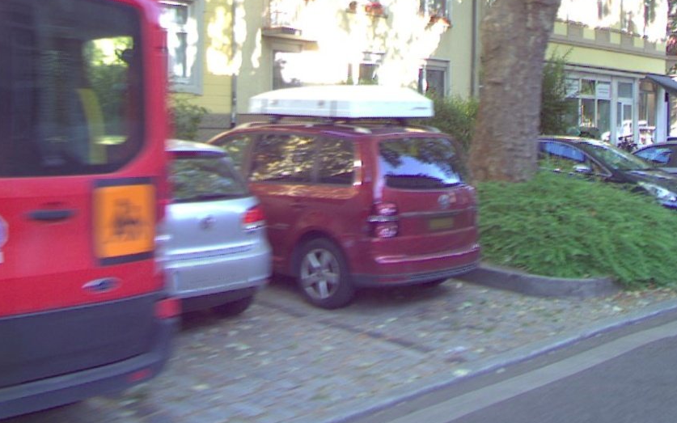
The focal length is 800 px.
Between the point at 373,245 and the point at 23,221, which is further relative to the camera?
the point at 373,245

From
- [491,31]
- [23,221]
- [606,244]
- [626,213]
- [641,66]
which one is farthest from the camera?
[641,66]

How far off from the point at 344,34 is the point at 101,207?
66.8ft

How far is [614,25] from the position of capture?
35.3 metres

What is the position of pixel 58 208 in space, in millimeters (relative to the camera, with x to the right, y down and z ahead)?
(-1264, -13, 3549)

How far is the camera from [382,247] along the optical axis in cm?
705

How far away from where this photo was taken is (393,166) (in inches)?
301

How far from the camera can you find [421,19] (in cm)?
2588

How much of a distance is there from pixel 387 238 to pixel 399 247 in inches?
5.8

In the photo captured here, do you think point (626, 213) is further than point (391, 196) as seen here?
Yes

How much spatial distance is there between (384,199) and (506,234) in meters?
2.73

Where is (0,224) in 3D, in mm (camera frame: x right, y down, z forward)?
(-1444, 58, 3342)

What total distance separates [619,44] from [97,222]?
35.5 metres

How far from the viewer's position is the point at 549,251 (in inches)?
340

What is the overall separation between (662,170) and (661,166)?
68 cm

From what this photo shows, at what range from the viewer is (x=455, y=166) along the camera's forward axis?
7905 mm

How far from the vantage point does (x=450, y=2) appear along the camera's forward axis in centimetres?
2717

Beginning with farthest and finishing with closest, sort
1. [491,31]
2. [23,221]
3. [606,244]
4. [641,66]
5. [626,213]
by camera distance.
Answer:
[641,66] > [491,31] > [626,213] > [606,244] > [23,221]

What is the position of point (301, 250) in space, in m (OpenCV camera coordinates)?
(-0.36, 0.35, 7.69)

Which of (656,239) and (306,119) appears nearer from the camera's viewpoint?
(306,119)

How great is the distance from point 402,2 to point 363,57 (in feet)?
7.96

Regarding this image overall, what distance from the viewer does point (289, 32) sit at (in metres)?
21.0

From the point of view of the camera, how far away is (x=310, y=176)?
7602mm
